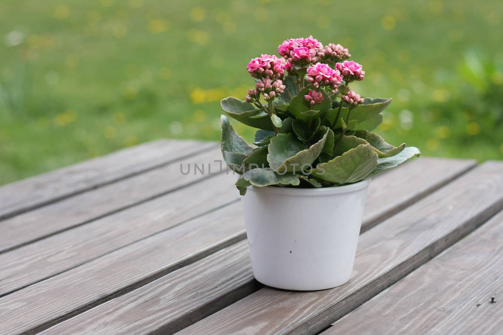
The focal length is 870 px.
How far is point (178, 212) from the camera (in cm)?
118.1
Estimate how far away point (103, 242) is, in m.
1.07
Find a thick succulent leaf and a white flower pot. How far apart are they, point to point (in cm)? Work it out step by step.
Thick succulent leaf: at (348, 166), depth ~ 87.3 cm
White flower pot: at (304, 234), depth ~ 90.4 cm
Gap across the image ~ 8.3 cm
Depth gap = 90.4 - 87.3 = 3.1 cm
Total distance = sqrt(gap across the image**2 + depth gap**2) = sqrt(8.3**2 + 3.1**2) = 8.9 cm
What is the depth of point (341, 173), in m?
0.88
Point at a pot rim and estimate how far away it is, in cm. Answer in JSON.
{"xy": [313, 190], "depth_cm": 88.6}
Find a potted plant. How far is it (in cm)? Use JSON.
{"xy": [306, 163], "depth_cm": 88.6}
